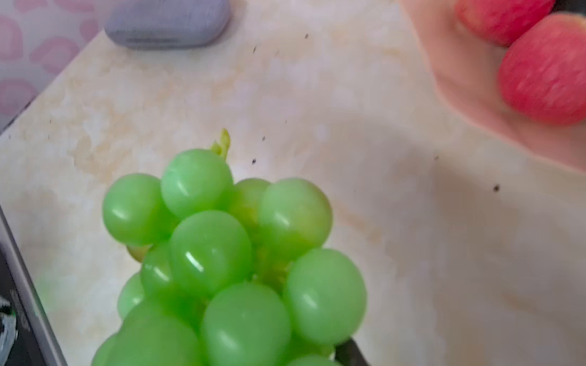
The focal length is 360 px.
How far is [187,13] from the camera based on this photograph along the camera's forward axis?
333 mm

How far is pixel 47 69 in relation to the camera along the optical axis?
1.612ft

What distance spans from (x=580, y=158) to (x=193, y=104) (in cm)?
28.6

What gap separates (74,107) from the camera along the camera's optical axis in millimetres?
392

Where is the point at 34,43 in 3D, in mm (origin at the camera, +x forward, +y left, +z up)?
(464, 357, 181)

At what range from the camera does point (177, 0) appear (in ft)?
1.121

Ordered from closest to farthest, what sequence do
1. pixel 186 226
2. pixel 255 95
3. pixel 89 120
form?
pixel 186 226 → pixel 255 95 → pixel 89 120

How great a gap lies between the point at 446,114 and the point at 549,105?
7.0 cm

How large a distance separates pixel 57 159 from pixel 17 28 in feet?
0.710

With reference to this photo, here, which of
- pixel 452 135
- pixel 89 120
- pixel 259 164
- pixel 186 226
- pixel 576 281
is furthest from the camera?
pixel 89 120

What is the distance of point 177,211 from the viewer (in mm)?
96

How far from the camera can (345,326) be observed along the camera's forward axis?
0.264 feet

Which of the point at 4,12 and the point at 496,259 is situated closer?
the point at 496,259

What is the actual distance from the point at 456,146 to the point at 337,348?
0.191 metres

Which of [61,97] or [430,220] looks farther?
[61,97]

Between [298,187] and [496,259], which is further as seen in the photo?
[496,259]

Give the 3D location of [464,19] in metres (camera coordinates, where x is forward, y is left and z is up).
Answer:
(0.234, -0.112, 0.102)

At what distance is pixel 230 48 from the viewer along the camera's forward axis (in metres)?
0.347

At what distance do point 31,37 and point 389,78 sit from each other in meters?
0.481

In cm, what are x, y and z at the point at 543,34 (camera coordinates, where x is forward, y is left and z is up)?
(18.4, -12.8, 7.2)

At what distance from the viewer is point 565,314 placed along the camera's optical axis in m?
0.194

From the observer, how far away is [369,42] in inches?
11.66

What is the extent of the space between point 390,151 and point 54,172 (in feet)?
1.092
